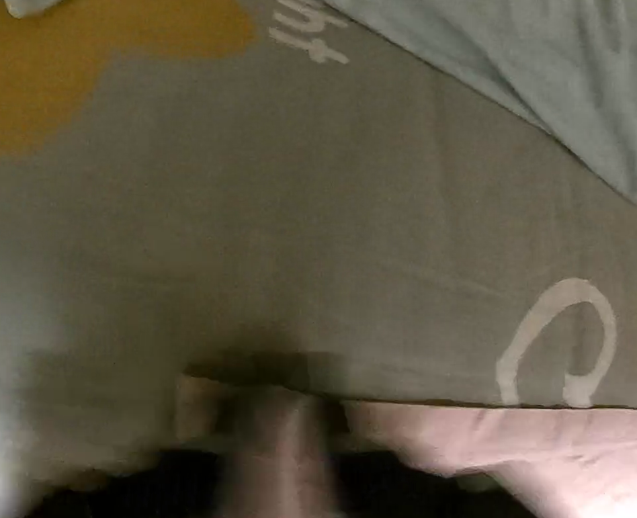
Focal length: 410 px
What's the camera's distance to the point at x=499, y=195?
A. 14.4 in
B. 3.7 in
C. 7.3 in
C
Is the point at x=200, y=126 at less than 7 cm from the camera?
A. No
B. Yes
A
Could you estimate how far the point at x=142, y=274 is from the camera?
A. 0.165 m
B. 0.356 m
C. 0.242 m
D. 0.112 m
D
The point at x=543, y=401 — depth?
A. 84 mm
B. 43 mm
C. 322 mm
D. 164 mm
D
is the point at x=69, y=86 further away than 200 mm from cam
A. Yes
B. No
B
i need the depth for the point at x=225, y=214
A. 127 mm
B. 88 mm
A
